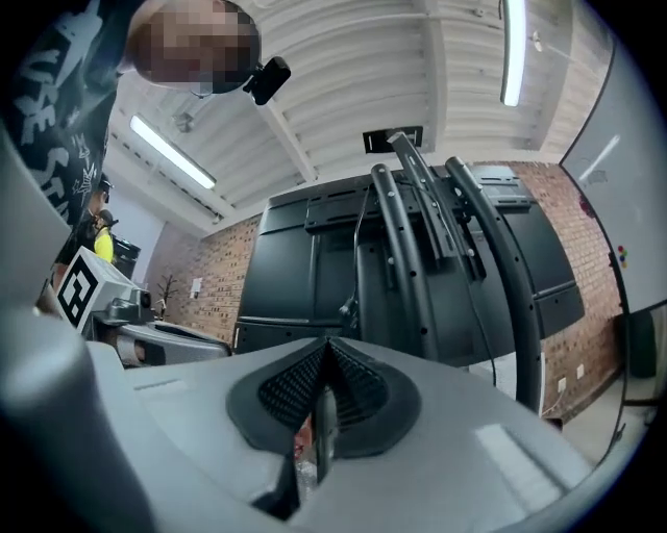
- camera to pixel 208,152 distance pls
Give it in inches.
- 52.7 in
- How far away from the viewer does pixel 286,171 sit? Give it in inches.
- 67.9 in
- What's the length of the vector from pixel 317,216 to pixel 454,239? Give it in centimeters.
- 33.2 cm
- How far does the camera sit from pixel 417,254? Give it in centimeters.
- 24.8 cm
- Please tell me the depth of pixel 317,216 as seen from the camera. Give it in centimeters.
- 40.8 cm
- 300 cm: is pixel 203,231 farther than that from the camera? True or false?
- False
